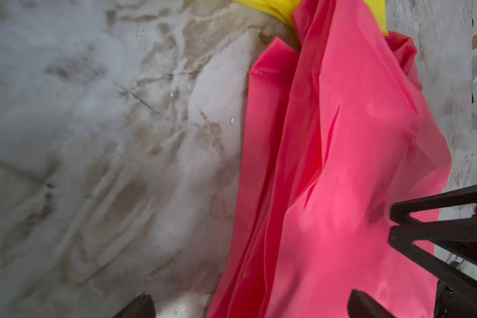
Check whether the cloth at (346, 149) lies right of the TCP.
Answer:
yes
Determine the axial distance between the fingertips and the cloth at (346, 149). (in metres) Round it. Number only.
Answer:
0.07
